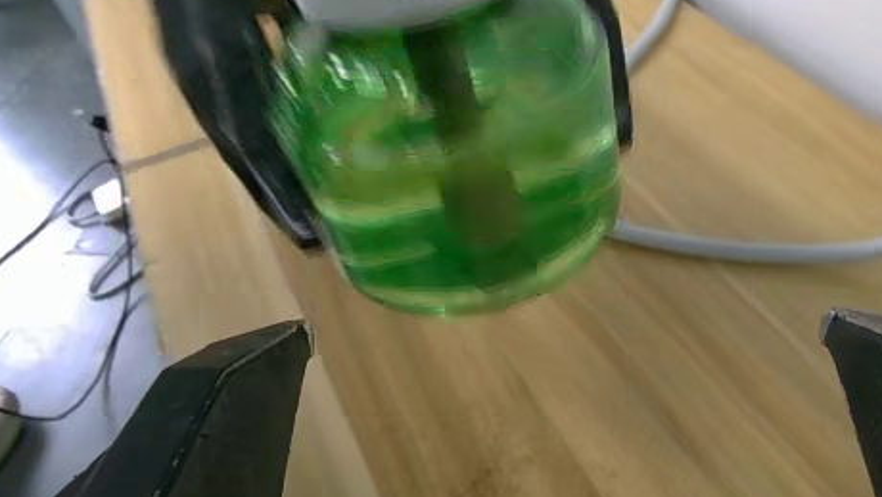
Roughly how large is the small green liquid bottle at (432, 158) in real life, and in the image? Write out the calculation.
Actual size ≈ 4.0 cm
Edge pixels: (311, 191), (611, 111)
Size in pixels = √((611 - 311)² + (191 - 111)²) = 310 px
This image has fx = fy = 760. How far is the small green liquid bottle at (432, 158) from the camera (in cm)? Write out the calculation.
Distance from the camera = focal length · actual size / size in pixels = 760 · 4.0 / 310 = 9.8 cm
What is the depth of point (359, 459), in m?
0.23
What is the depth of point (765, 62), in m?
0.34
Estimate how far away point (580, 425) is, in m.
0.22
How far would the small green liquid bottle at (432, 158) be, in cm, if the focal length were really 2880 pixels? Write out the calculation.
Distance from the camera = focal length · actual size / size in pixels = 2880 · 4.0 / 310 = 37.2 cm
